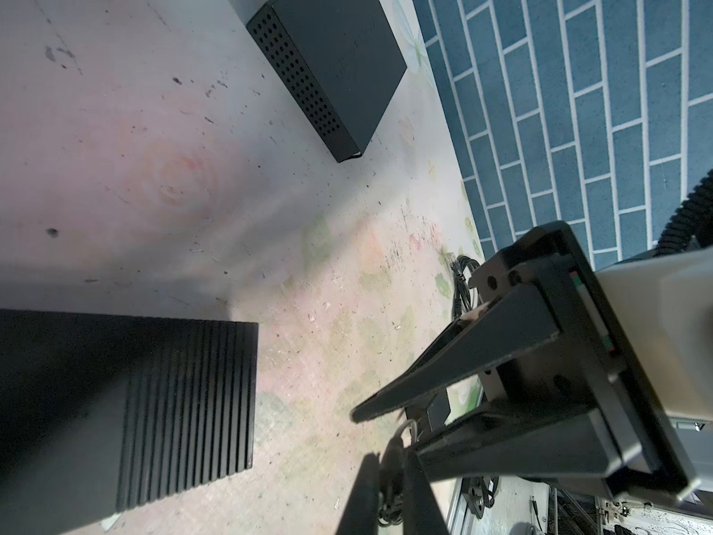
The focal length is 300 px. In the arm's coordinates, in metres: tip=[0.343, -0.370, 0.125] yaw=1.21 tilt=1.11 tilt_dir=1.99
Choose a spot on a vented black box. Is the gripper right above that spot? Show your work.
Vented black box: at (327, 43)
Where the gripper would land: (241, 434)
Error right in the image ≈ 0.040 m
Error up in the image ≈ 0.246 m
Image right, in the arm's axes = (cos(yaw), sin(yaw)) = (cos(1.21), sin(1.21)) = (0.353, 0.936)
Image up, in the arm's axes = (-sin(yaw), cos(yaw)) = (-0.936, 0.353)
Move = error right × image right + error up × image up = 0.040 × (0.353, 0.936) + 0.246 × (-0.936, 0.353) = (-0.216, 0.124) m
New position = tip + move = (0.343, -0.370) + (-0.216, 0.124) = (0.127, -0.246) m
Length of the move = √((-0.216)² + 0.124²) = 0.249 m
Lined up (within 0.02 m)? 0.249 ≥ 0.02, so no
